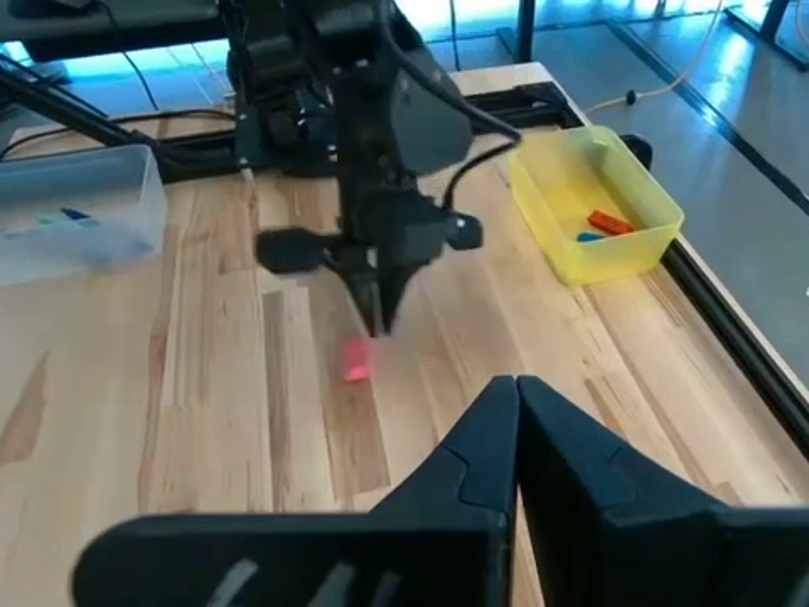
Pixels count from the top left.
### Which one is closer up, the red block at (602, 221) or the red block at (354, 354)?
the red block at (354, 354)

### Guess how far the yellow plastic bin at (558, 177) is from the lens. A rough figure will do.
about 66 cm

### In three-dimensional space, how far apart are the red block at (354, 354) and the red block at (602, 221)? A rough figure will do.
about 31 cm

